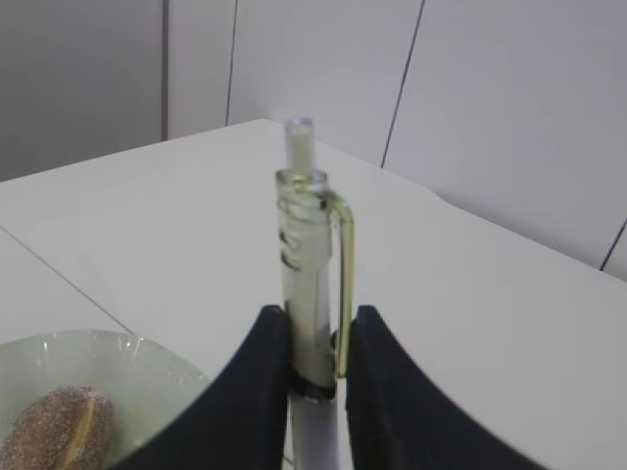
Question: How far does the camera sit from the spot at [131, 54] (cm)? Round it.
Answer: Roughly 117 cm.

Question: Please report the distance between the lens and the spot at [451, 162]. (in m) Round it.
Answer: Roughly 0.88 m.

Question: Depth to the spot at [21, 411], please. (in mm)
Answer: Roughly 399 mm.

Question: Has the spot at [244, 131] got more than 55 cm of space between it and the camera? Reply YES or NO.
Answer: YES.

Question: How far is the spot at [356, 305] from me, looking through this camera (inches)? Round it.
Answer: Roughly 24 in.

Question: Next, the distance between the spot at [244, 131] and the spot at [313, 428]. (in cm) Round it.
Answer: Roughly 95 cm.

